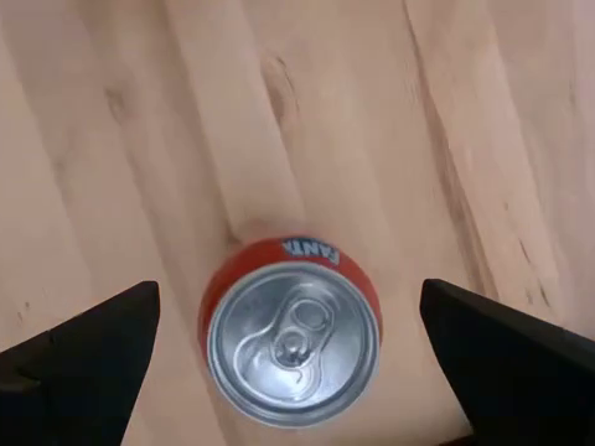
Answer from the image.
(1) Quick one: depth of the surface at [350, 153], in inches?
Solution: 9.6
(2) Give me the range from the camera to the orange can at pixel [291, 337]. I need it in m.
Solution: 0.118
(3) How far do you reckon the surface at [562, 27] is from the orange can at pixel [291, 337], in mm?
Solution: 251
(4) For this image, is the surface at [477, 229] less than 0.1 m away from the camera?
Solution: no
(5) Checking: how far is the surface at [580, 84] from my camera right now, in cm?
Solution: 25.3
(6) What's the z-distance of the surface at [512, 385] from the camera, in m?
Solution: 0.078
